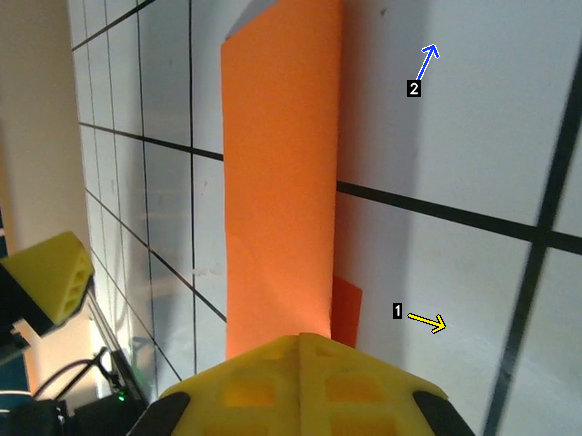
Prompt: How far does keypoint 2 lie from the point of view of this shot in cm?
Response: approximately 10 centimetres

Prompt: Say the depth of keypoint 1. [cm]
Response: approximately 11 centimetres

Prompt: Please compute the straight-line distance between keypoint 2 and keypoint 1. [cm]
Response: approximately 8 centimetres

